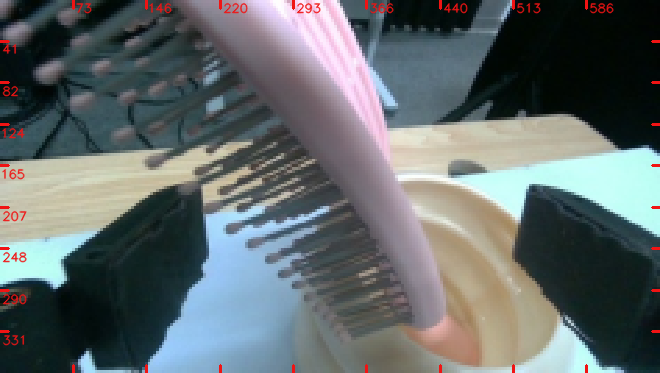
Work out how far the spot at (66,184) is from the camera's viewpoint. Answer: The depth is 25.7 centimetres.
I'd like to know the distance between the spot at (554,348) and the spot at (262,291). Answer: Best guess: 15.0 centimetres.
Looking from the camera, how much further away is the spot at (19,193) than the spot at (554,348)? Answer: About 13.3 centimetres.
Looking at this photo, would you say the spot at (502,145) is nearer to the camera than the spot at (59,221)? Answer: no
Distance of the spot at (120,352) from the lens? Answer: Around 6.1 centimetres.
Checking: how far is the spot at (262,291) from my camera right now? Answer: About 20.6 centimetres.
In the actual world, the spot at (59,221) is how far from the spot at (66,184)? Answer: About 3.9 centimetres, straight-line.
